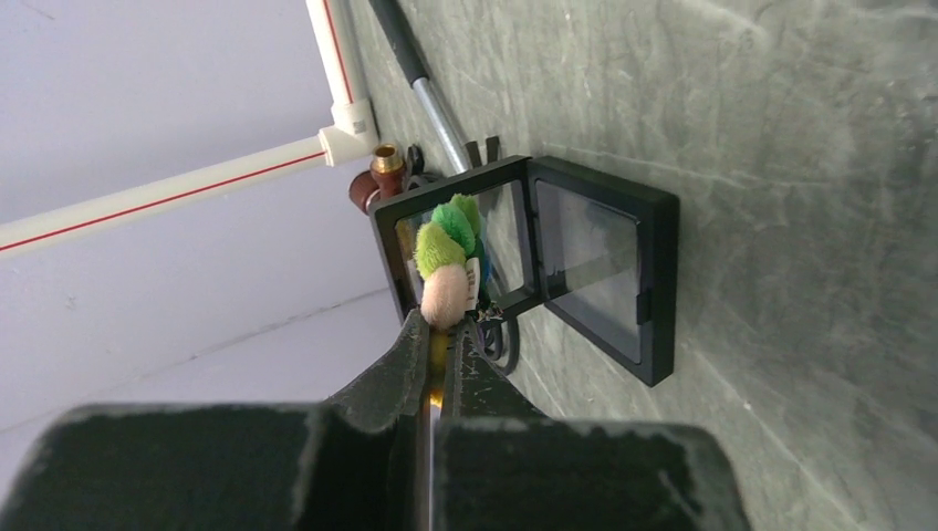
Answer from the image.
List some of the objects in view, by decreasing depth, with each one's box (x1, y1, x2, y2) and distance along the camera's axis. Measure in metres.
1. white plastic pipe: [0, 0, 378, 260], 0.410 m
2. metal rod: [413, 77, 471, 174], 0.259 m
3. black display frame: [369, 156, 679, 386], 0.136 m

